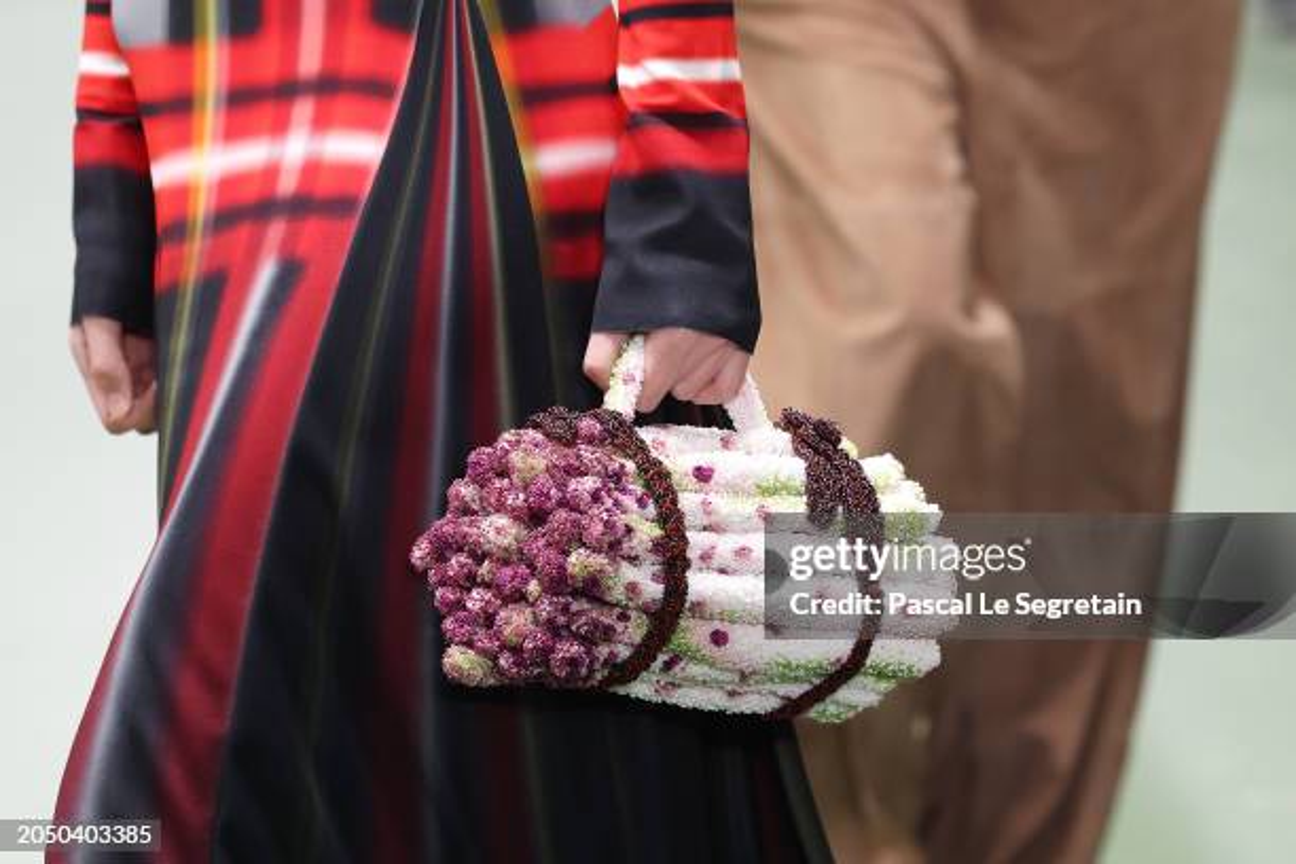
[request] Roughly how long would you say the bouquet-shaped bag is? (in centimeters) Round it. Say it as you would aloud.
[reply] Twenty-eight centimetres
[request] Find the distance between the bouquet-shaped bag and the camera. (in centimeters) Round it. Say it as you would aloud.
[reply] One hundred sixty-seven centimetres
